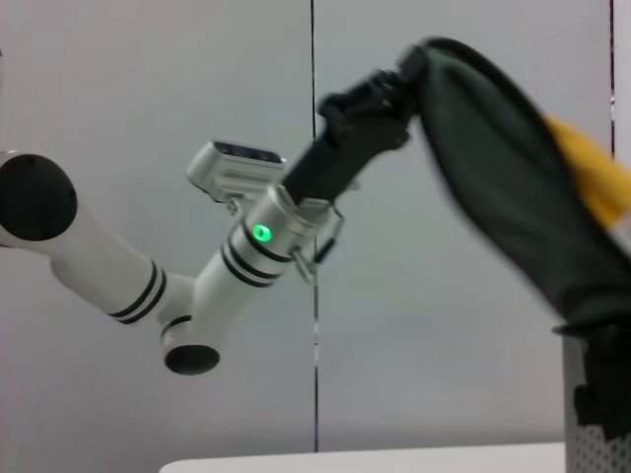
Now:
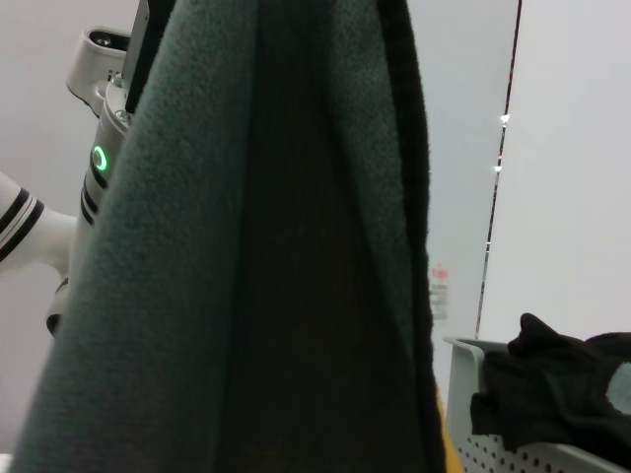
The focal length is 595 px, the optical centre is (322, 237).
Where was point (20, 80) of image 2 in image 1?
[154, 142]
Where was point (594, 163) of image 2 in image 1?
out of view
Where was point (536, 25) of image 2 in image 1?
out of view
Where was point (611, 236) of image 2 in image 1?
out of view
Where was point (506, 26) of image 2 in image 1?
out of view
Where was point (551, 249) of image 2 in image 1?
out of view
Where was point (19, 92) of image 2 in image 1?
[154, 152]
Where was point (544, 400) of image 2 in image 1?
out of view
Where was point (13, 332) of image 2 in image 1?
hidden
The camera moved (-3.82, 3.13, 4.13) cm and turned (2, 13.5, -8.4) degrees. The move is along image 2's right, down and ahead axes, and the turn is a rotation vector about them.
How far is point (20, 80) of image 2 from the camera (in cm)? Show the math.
Same point in image 1: (154, 142)
Lens distortion: small
Without the rotation = (154, 142) rotated by (-2, -13.5, 8.4) degrees = (7, 118)
Disparity in y = 118 - 80 = 38 px
Pixels from centre = 118 - 237 = -119 px
Depth = (focal length * move down - pixels from centre * move ahead) / disparity = (595 * 3.13 - (-119) * 4.13) / 38 = (1862.35 - (-491.47)) / 38 = 2353.82 / 38 = 61.9 cm
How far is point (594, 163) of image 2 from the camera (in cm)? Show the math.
Same point in image 1: out of view, so can't triangulate
Estimated depth: about 64.0 cm
